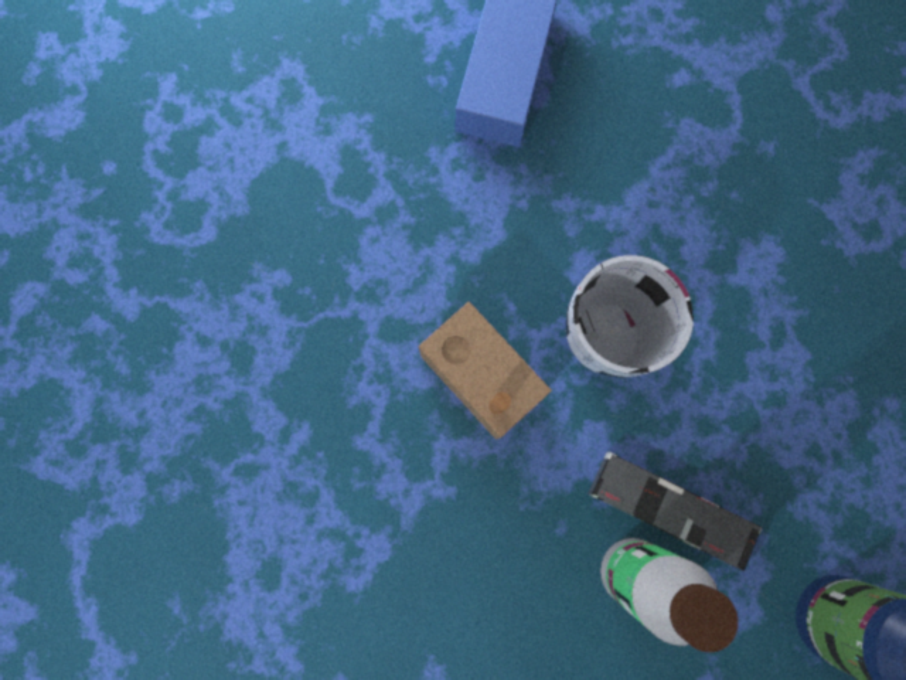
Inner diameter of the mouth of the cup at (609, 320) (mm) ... 68
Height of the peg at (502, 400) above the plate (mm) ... 45
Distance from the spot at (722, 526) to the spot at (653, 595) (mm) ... 120
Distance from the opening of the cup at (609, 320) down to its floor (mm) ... 73
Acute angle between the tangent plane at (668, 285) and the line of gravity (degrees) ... 2
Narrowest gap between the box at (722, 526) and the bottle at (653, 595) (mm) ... 11
